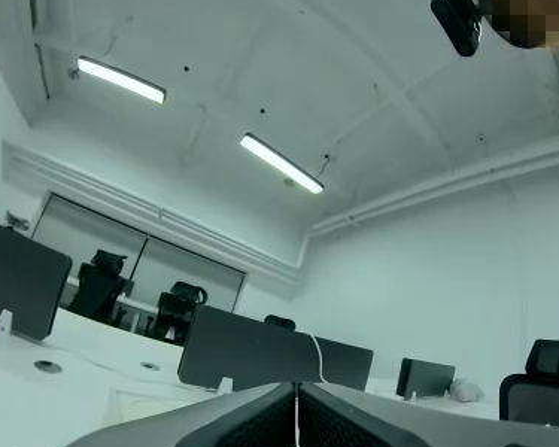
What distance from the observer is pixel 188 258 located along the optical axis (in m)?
3.563

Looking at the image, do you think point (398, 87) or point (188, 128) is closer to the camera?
point (398, 87)

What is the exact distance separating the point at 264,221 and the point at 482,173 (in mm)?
3291

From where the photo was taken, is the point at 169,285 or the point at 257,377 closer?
the point at 257,377

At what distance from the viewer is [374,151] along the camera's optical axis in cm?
283.1

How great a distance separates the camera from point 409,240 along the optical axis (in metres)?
2.651

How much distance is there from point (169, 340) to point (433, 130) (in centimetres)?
382.2

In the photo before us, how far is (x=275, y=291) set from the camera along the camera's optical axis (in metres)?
3.983

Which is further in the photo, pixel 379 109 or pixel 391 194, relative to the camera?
pixel 391 194

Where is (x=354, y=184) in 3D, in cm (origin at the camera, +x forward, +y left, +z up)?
(346.7, -114.9, 64.4)

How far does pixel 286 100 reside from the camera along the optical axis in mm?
2637

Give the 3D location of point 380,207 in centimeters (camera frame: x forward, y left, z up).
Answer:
(293.8, -136.9, 25.0)

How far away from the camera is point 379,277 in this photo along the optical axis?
2745 mm

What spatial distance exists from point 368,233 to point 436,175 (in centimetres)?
127.5

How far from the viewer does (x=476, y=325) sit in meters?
1.495

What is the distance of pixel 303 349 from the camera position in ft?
2.254

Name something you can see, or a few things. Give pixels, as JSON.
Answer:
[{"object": "box", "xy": [163, 407]}]

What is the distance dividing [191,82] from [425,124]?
2.761m
